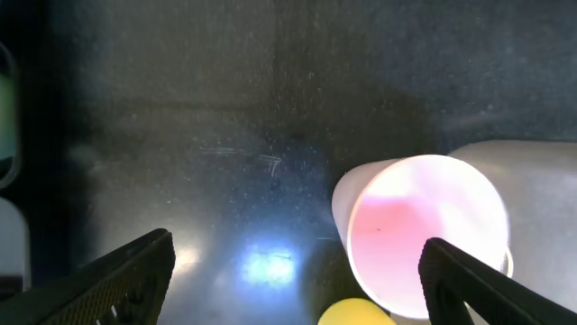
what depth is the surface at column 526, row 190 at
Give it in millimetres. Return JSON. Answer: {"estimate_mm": 225}
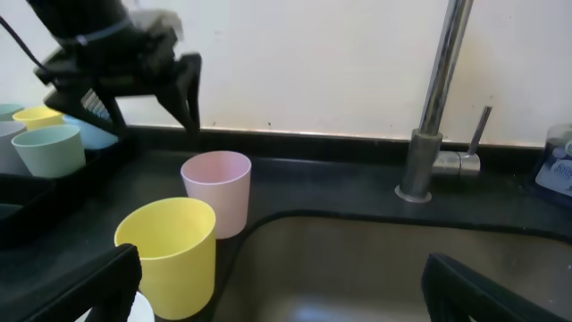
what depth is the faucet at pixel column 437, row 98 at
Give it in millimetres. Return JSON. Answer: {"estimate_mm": 339}
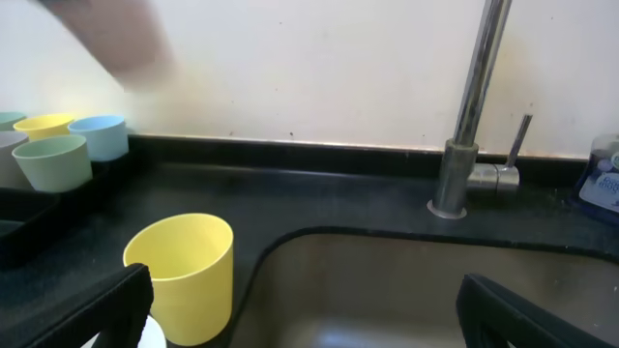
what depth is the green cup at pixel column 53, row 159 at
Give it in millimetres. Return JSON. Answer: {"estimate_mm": 367}
